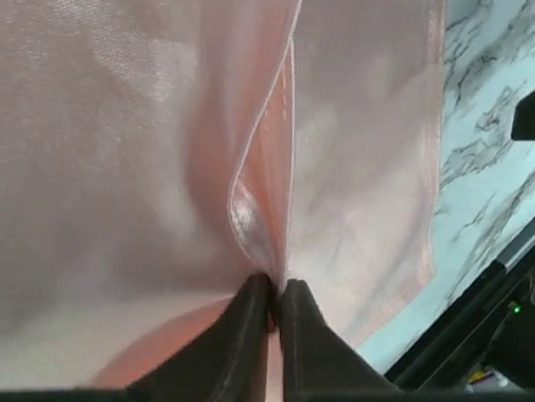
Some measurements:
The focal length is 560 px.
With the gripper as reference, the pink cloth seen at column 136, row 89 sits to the left.
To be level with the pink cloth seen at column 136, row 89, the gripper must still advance 0.021 m.
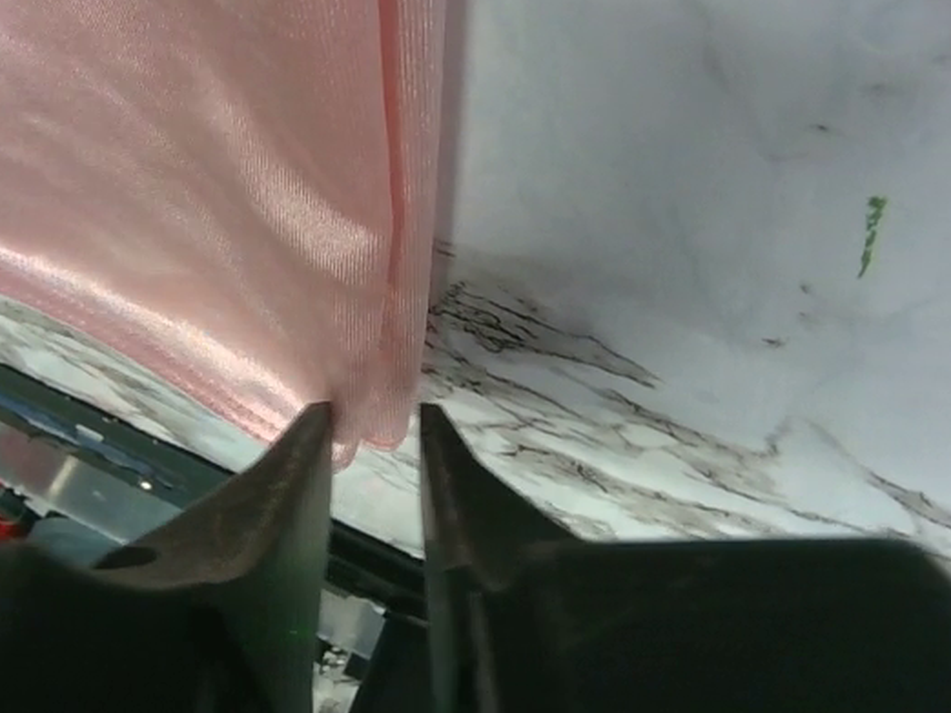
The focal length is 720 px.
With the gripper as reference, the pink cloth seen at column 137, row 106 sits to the left.
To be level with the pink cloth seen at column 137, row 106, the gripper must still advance 0.020 m.
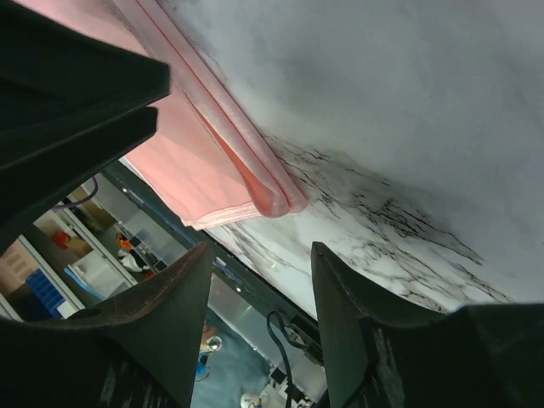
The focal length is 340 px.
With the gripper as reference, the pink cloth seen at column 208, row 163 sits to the left.
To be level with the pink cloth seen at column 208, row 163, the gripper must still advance 0.083 m.
